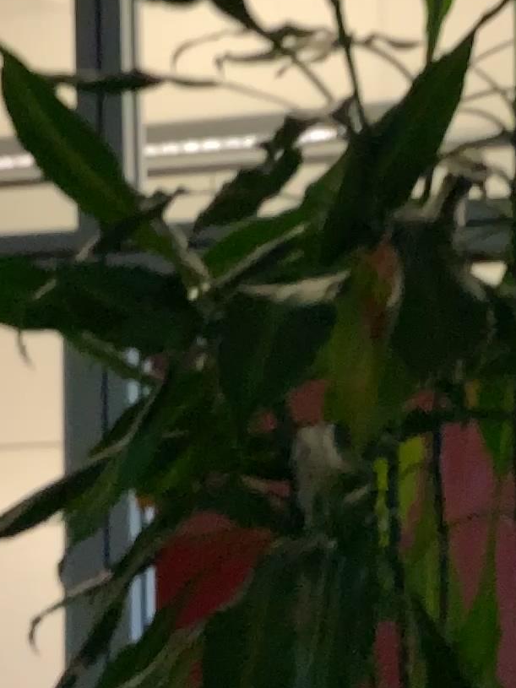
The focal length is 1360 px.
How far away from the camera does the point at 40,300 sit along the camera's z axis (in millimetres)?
1054

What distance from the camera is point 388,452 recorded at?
3.29 ft

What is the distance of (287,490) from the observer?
101cm

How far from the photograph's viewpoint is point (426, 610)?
1.09 meters

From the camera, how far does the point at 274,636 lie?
2.78 ft

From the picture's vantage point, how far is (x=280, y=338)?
792 mm

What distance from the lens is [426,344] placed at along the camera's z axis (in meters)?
0.89
